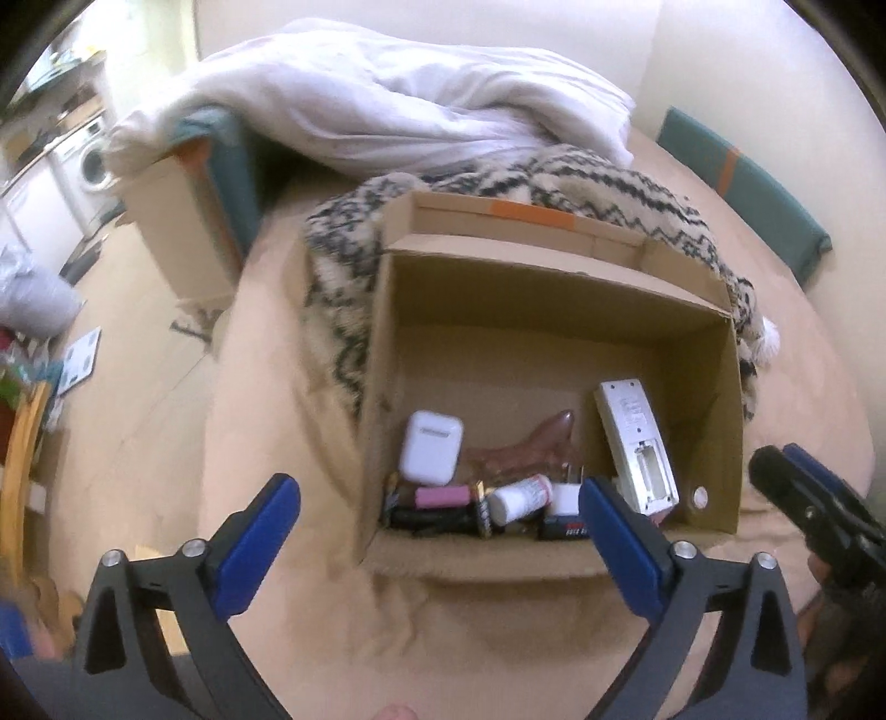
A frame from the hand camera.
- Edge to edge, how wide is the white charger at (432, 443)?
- 4.2 centimetres
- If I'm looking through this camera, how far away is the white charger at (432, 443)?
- 25.5 centimetres
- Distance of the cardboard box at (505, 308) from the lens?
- 26.0 centimetres
